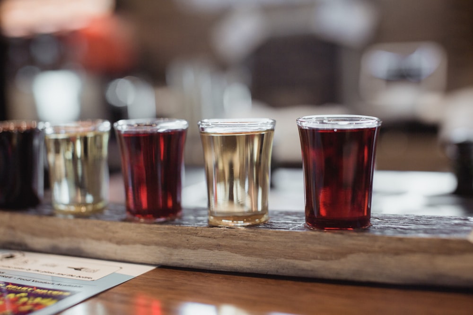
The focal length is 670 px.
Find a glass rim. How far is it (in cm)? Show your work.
Location: (338, 122)
Edges: (296, 122), (381, 122)
Apparent size = 381 - 296 = 85 px
Real size ≈ 5.4 cm
Distance = focal length × real size / apparent size = 670 × 5.4 / 85 = 42.6 cm
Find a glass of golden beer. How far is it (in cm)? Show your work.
Location: (237, 169)
Edges: (237, 119), (238, 225)
Apparent size = √((238 - 237)² + (225 - 119)²) = 106 px
Real size ≈ 7.2 cm
Distance = focal length × real size / apparent size = 670 × 7.2 / 106 = 45.5 cm
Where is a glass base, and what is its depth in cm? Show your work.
Location: (337, 224)
Edges: (305, 224), (371, 224)
Apparent size = 371 - 305 = 66 px
Real size ≈ 4.2 cm
Distance = focal length × real size / apparent size = 670 × 4.2 / 66 = 42.6 cm
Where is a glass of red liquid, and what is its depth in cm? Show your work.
Location: (338, 169)
Edges: (337, 229), (339, 115)
Apparent size = √((339 - 337)² + (229 - 115)²) = 114 px
Real size ≈ 7.2 cm
Distance = focal length × real size / apparent size = 670 × 7.2 / 114 = 42.3 cm
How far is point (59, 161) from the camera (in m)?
0.517
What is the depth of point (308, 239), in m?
0.421
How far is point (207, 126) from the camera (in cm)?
45.0
